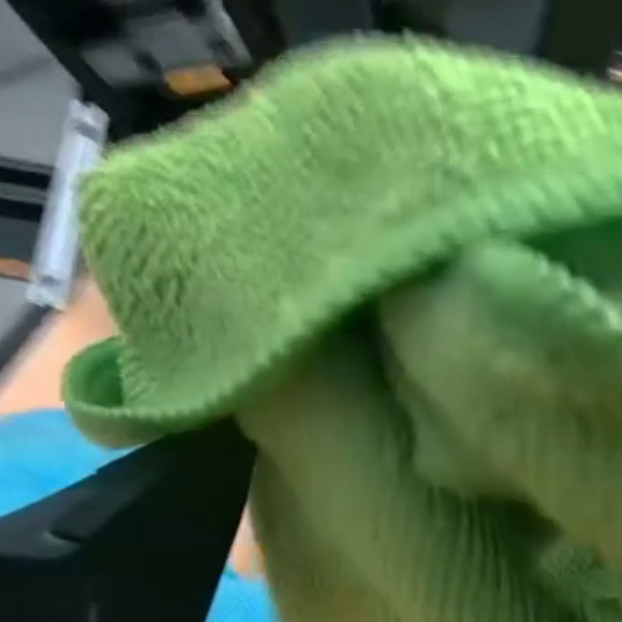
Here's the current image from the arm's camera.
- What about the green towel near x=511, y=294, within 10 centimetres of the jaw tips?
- Yes
